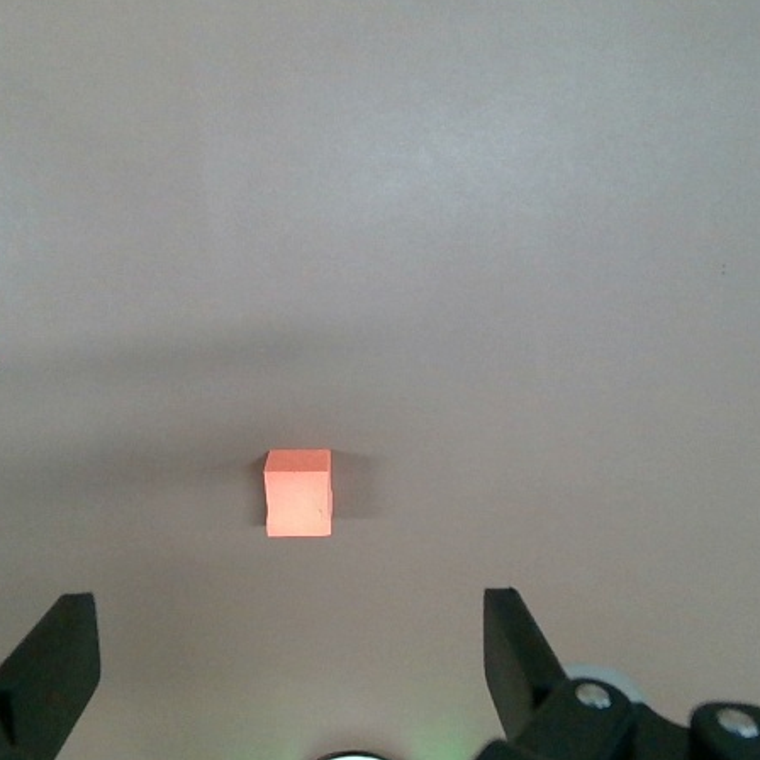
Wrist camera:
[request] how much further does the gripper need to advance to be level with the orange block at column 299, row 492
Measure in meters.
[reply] 0.422 m.
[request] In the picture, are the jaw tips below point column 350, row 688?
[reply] No.
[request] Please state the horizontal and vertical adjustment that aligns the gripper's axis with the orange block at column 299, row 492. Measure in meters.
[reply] Left by 0.018 m, then down by 0.109 m.
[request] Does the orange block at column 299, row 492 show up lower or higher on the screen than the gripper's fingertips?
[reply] Higher.
